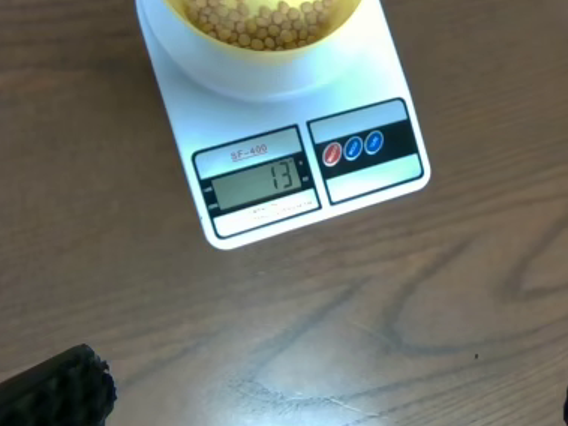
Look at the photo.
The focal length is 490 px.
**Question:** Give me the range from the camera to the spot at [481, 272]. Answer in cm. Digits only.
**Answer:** 33.0

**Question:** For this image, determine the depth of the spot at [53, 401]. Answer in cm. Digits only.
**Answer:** 8.7

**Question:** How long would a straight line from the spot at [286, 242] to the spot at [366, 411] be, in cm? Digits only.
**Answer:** 12.3

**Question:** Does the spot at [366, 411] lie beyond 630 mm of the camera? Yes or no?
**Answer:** No.

